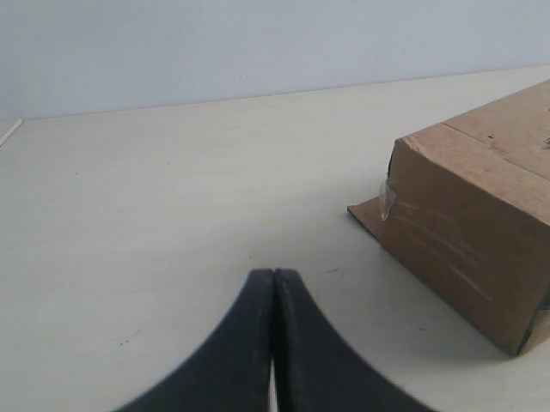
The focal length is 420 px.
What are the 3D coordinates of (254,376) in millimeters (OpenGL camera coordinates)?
(-3, -30, -67)

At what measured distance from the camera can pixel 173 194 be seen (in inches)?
17.75

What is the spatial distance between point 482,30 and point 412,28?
11.1 centimetres

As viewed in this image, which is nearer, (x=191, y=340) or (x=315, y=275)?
(x=191, y=340)

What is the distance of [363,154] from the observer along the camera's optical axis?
48.6cm

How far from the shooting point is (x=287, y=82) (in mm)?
649

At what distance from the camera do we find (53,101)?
2.048ft

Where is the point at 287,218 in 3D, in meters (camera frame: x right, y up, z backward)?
(0.013, -0.030, -0.401)

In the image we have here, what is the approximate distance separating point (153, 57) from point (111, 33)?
0.195 feet

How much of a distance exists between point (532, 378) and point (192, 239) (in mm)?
274

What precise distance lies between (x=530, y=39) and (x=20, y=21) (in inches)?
28.62

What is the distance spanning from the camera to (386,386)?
66 millimetres

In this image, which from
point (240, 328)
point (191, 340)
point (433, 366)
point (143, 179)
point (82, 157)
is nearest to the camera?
point (240, 328)

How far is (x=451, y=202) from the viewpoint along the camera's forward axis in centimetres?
26.9

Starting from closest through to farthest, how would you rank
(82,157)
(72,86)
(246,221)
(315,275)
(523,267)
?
1. (523,267)
2. (315,275)
3. (246,221)
4. (82,157)
5. (72,86)

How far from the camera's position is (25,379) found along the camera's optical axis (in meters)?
0.285

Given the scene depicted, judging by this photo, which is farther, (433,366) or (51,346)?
(51,346)

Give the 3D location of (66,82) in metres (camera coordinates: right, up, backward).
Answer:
(-0.294, 0.149, -0.608)

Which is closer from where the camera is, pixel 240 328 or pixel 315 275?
pixel 240 328

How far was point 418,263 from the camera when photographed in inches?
12.57

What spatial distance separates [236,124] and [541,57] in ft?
1.640

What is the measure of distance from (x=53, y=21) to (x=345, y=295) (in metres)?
0.508

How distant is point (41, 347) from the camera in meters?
0.306
